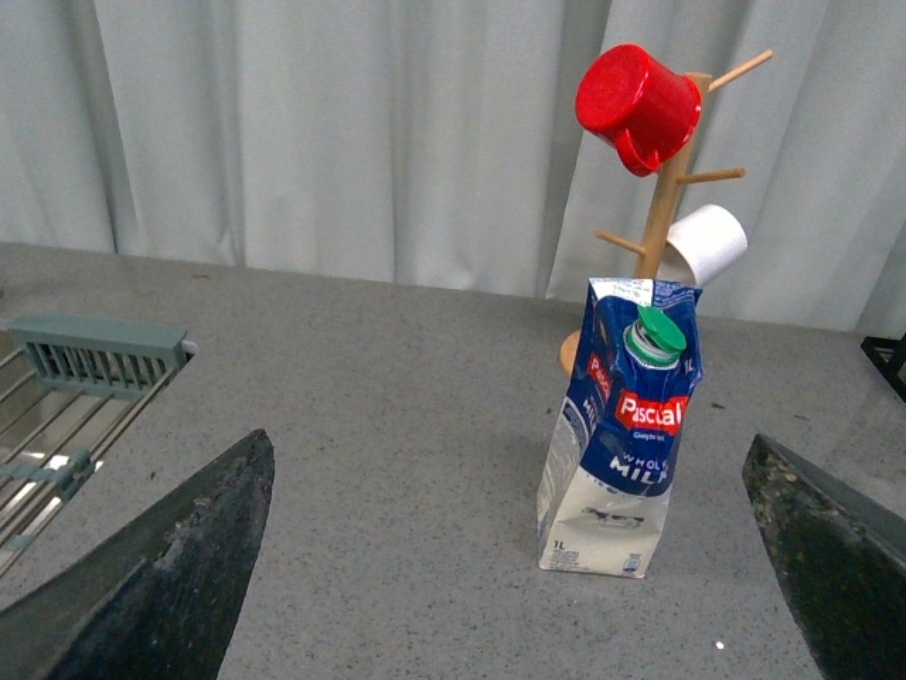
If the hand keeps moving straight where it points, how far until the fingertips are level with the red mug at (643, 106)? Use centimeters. Roughly 35.4 cm.
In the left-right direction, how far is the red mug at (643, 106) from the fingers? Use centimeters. It's 12.6 cm to the right.
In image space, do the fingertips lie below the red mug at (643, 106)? Yes.
